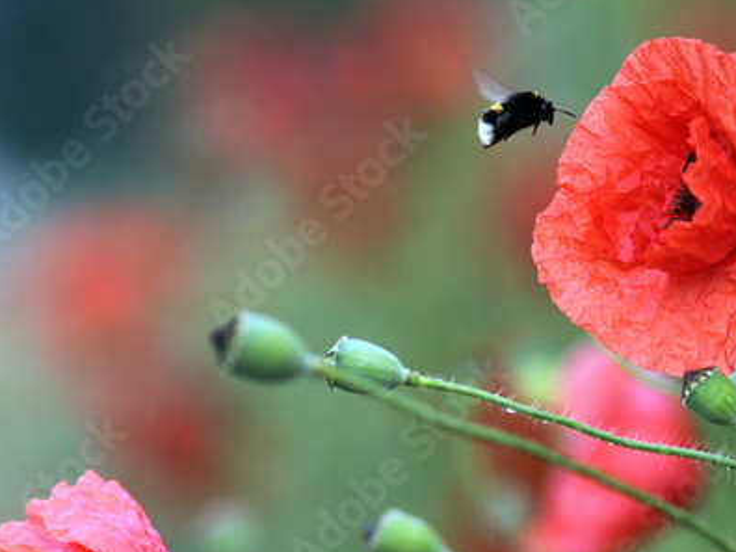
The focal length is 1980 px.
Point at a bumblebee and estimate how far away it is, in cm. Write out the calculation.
Location: (510, 110)
Edge pixels: (487, 108), (575, 118)
Apparent size = √((575 - 487)² + (118 - 108)²) = 89 px
Real size ≈ 2.2 cm
Depth = focal length × real size / apparent size = 1980 × 2.2 / 89 = 48.9 cm
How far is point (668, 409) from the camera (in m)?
0.604
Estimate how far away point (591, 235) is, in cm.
41.0
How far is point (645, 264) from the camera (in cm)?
40.6
